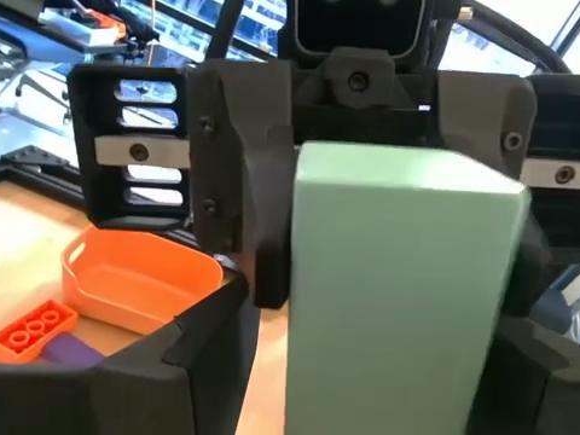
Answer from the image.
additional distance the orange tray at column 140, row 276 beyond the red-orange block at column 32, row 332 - 133 mm
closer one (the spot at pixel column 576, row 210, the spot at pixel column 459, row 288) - the spot at pixel column 459, row 288
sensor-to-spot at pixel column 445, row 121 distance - 131 mm
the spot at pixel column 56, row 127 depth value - 2623 mm
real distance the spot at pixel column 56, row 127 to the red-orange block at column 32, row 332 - 2725 mm
